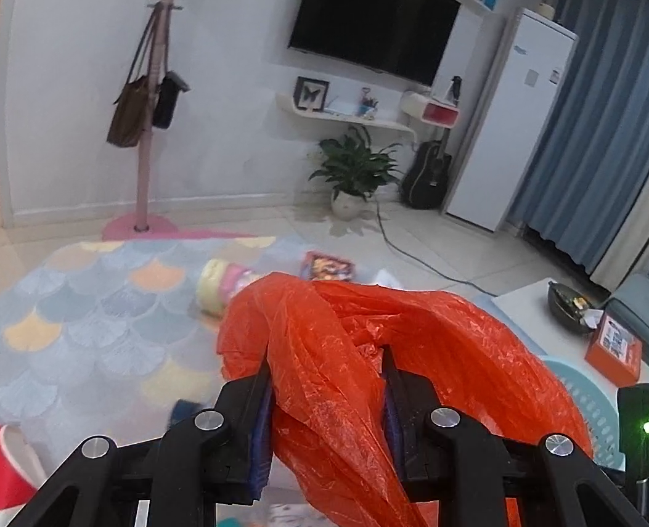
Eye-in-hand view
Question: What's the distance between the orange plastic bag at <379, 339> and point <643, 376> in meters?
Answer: approx. 1.53m

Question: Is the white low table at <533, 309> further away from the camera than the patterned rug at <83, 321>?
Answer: yes

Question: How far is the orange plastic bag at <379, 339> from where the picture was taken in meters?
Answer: approx. 0.13m

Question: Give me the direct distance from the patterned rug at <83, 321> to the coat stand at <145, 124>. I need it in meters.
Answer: approx. 1.24m

